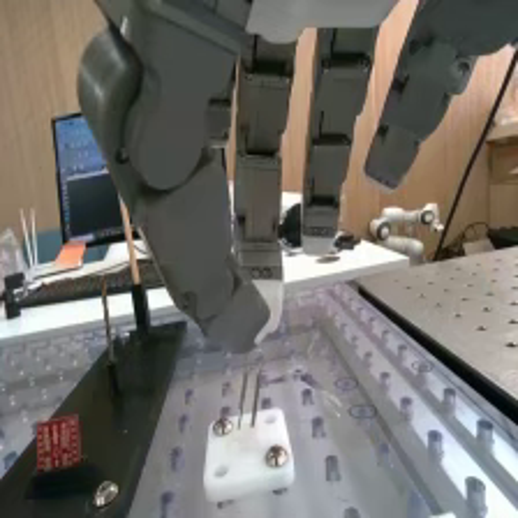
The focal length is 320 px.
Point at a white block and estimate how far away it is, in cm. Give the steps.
Pixel: (237, 465)
Edge pixels: (206, 464), (290, 446)
Size in pixels = sqrt((290 - 206)^2 + (464 - 446)^2) = 86 px
True size ≈ 3.8 cm
Distance from the camera = focal length * true size / size in pixels = 320 * 3.8 / 86 = 14.1 cm
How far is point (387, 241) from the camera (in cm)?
248.2
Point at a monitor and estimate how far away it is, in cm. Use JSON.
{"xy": [86, 193], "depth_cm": 98.9}
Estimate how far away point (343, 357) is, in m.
0.223
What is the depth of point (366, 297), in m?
0.347
